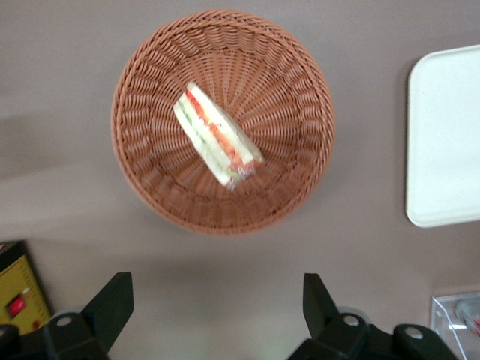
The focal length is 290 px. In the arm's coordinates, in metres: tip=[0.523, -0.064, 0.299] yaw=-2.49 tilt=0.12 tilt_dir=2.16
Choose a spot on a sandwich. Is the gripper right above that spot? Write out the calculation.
Sandwich: pixel (217, 136)
Going straight down, the gripper lands at: (231, 188)
Offset right in the picture: about -0.016 m
Offset up in the picture: about 0.055 m
Picture right, in the arm's axes = (cos(yaw), sin(yaw)) = (cos(-2.49), sin(-2.49)) = (-0.795, -0.606)
Picture up, in the arm's axes = (-sin(yaw), cos(yaw)) = (0.606, -0.795)
Move = offset right * picture right + offset up * picture up = -0.016 * (-0.795, -0.606) + 0.055 * (0.606, -0.795) = (0.046, -0.034) m
New position = tip + move = (0.523, -0.064) + (0.046, -0.034) = (0.569, -0.098) m
Distance to move = sqrt(0.046^2 + (-0.034)^2) = 0.057 m
Lined up (within 0.02 m)? 0.057 >= 0.02, so no
